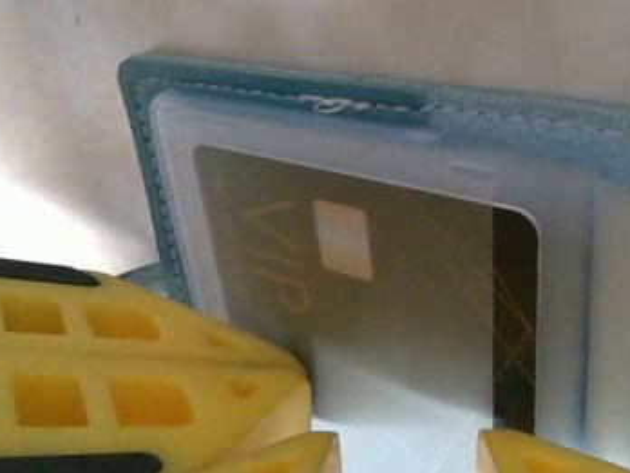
Looking through the camera, the pocketed credit card at (370,287) is about 99 millimetres away.
Looking through the camera, the point at (524,245) is about 82 millimetres away.
Looking through the camera, the point at (629,343) is about 80 millimetres away.
Looking through the camera, the point at (457,435) is about 102 millimetres away.
